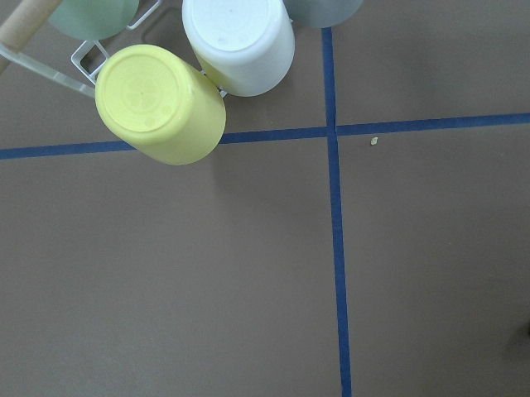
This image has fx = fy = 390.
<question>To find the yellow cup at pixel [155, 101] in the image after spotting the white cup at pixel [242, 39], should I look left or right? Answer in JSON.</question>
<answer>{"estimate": "left"}</answer>
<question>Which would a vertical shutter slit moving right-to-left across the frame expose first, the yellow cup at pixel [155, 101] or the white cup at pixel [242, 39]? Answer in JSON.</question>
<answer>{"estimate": "the white cup"}</answer>
